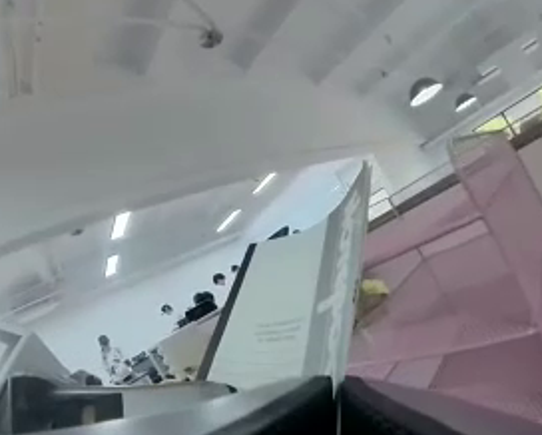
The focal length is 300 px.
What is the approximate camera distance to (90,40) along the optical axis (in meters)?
2.43

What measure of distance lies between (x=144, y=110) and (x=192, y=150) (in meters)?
0.65

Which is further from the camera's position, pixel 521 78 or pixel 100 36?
pixel 521 78

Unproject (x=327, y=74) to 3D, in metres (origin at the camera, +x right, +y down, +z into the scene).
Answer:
(0.773, -2.121, 4.178)

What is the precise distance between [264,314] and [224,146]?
3471mm

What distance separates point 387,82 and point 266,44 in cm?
228.1

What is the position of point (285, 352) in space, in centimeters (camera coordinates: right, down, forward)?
(0.6, 6.6, 14.1)

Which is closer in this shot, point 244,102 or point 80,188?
point 80,188

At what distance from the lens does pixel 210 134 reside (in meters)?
3.42

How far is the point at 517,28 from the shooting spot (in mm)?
3450

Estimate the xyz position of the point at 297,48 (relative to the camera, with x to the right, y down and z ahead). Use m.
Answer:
(0.284, -2.239, 3.732)

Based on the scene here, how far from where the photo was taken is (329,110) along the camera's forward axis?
4.49 meters

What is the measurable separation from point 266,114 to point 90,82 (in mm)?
2047

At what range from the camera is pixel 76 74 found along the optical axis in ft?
8.78

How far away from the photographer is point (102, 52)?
2.62m

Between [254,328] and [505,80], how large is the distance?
251.43 inches

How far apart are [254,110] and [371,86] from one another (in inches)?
84.90

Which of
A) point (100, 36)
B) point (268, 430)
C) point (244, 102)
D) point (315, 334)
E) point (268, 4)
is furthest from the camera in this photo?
point (244, 102)

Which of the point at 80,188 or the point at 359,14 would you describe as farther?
the point at 359,14

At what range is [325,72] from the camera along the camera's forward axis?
4157mm

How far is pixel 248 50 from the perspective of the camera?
3514mm

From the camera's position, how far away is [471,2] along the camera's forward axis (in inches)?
124.26

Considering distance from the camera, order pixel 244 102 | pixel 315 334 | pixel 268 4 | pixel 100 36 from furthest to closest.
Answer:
pixel 244 102 → pixel 268 4 → pixel 100 36 → pixel 315 334
